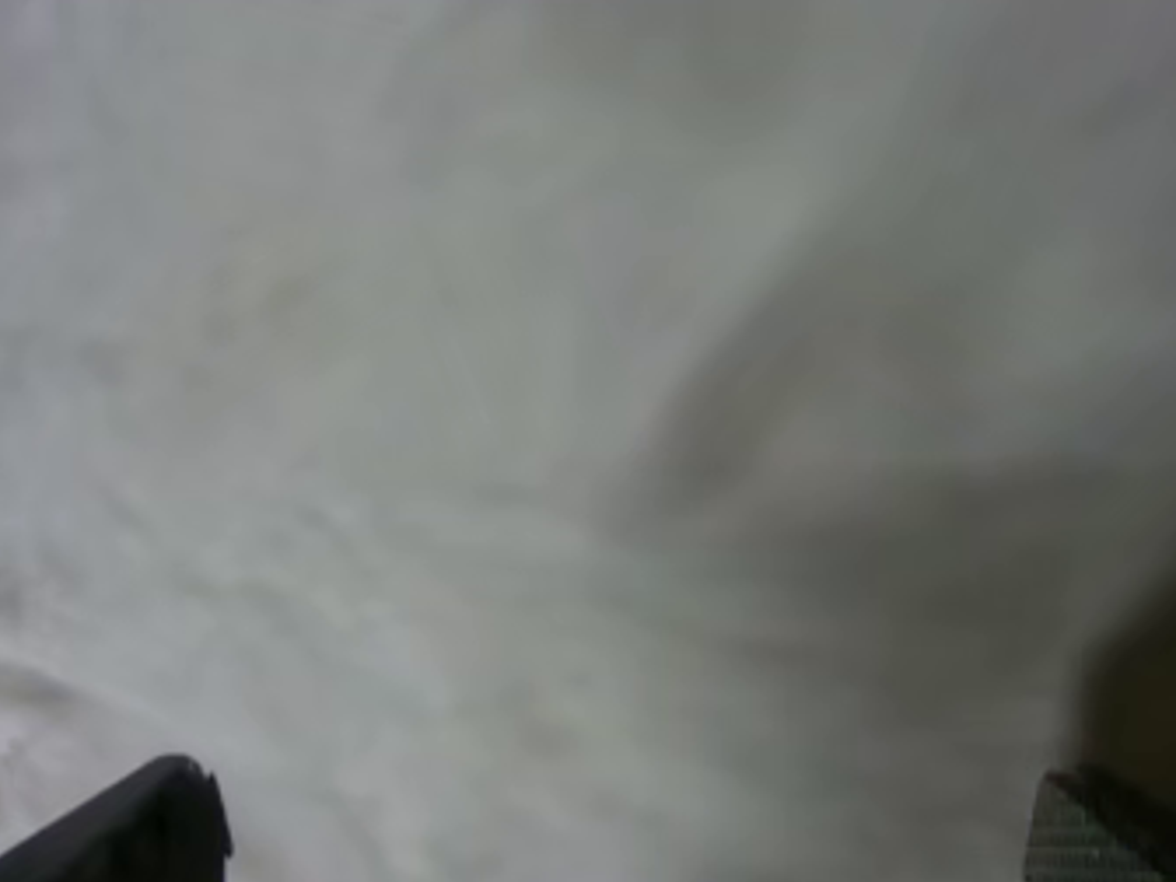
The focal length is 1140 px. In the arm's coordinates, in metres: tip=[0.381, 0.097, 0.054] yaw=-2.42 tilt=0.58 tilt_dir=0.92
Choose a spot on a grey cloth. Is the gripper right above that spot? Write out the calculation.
Grey cloth: pixel (652, 316)
Spot straight below the gripper: (898, 475)
Offset right in the picture ≈ -0.037 m
Offset up in the picture ≈ 0.011 m
Picture right, in the arm's axes = (cos(yaw), sin(yaw)) = (cos(-2.42), sin(-2.42)) = (-0.751, -0.661)
Picture up, in the arm's axes = (-sin(yaw), cos(yaw)) = (0.661, -0.751)
Move = offset right × picture right + offset up × picture up = -0.037 × (-0.751, -0.661) + 0.011 × (0.661, -0.751) = (0.035, 0.016) m
Goal = tip + move = (0.381, 0.097) + (0.035, 0.016) = (0.416, 0.113) m
Length of the move = √(0.035² + 0.016²) = 0.038 m
Lined up (within 0.02 m)? 0.038 ≥ 0.02, so no
